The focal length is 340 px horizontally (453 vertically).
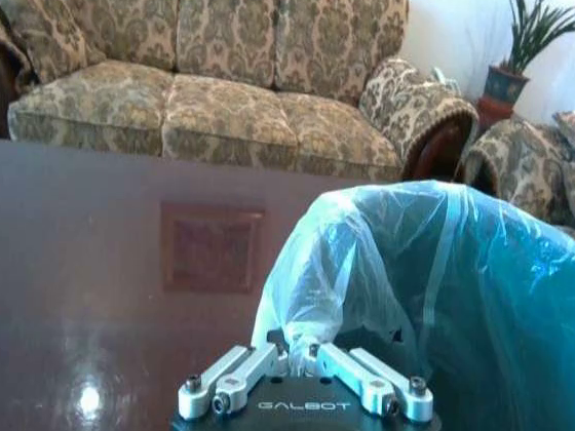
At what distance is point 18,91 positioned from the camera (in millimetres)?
1190

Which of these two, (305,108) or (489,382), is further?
(305,108)

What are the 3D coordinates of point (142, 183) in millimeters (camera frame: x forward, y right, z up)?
(858, -380, 64)

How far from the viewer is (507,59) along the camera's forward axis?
2557mm

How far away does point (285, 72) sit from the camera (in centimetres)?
184.1

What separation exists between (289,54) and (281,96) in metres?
0.189

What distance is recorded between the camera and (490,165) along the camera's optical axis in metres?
1.429

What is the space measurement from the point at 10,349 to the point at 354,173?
4.188 ft

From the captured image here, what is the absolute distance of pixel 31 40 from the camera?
1212 millimetres

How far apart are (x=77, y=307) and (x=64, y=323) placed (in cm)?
3.2

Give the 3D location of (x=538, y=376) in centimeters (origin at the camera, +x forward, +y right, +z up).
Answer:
(25.4, 19.0, -9.1)

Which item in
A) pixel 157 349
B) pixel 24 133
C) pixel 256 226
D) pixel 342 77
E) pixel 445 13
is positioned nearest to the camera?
pixel 157 349

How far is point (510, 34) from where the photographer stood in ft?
8.186

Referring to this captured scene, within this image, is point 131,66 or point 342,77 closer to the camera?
point 131,66

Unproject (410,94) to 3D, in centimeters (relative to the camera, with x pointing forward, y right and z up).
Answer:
(166.9, 60.2, 44.6)

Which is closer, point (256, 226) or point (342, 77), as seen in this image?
point (256, 226)

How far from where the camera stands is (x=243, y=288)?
0.646m

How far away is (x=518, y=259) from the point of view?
0.260 m

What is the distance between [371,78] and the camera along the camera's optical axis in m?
1.964

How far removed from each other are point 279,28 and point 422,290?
67.94 inches

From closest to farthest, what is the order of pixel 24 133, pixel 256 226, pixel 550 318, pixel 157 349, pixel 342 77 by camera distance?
pixel 550 318
pixel 157 349
pixel 256 226
pixel 24 133
pixel 342 77

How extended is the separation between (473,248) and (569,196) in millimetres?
1461

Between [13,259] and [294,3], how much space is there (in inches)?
62.91
